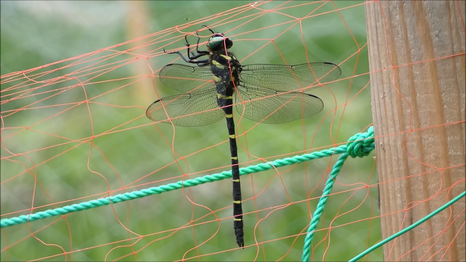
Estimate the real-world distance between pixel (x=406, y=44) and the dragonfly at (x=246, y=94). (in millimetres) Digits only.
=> 92
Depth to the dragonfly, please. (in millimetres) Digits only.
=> 269
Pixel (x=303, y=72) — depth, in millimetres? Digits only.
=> 266
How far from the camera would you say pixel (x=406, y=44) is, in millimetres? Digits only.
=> 192
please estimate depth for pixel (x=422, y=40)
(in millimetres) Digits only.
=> 189
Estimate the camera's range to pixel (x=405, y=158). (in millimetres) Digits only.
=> 196
